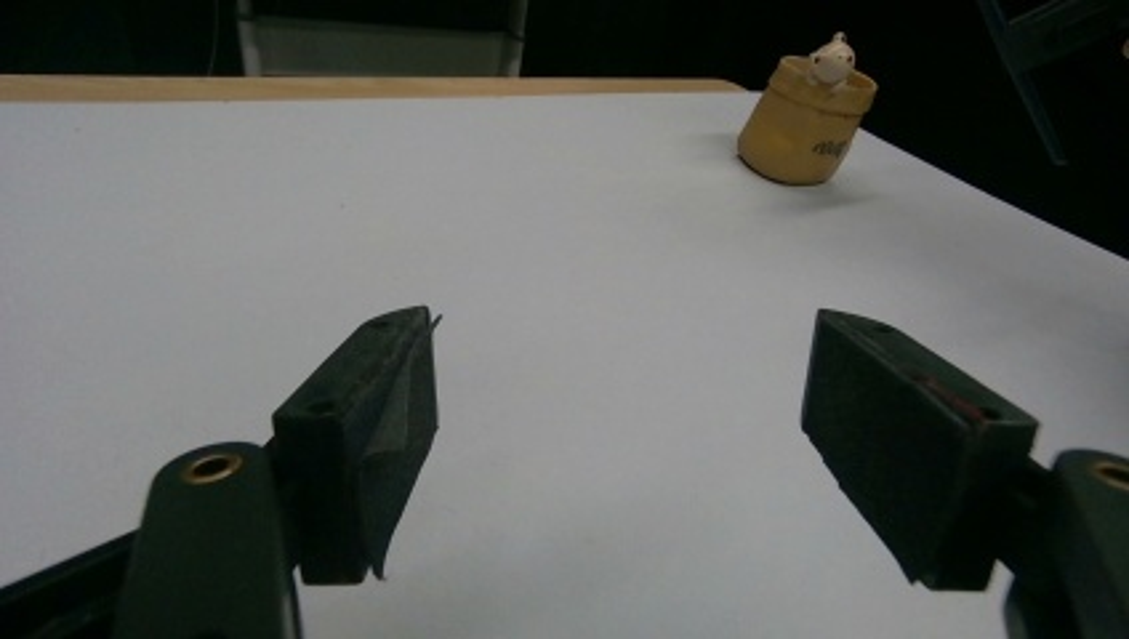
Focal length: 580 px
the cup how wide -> 73 millimetres
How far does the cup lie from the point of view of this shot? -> 421 millimetres
